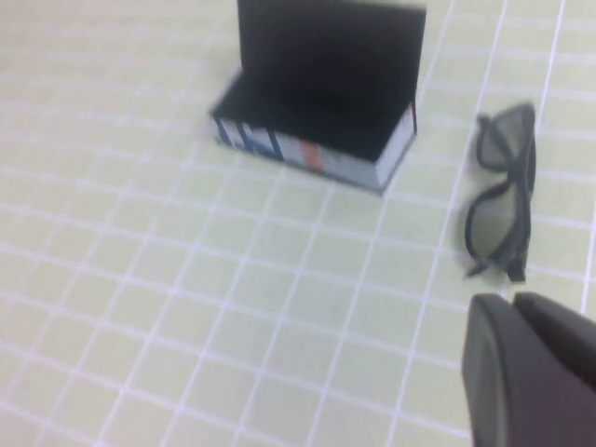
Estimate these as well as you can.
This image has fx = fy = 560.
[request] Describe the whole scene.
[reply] A black open box with pale sides sits on a light tiled surface near the top of the view, with a pair of dark sunglasses lying to its right. Part of a dark gripper shows at the lower right corner.
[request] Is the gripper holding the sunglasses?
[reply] No, it isn't holding them.
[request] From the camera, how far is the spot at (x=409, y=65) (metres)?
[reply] 0.424 metres.
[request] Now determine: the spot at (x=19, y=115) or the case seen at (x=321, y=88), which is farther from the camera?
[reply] The spot at (x=19, y=115).
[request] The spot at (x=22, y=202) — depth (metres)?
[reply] 0.556 metres.
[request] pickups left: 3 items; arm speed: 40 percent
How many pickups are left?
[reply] 3 items
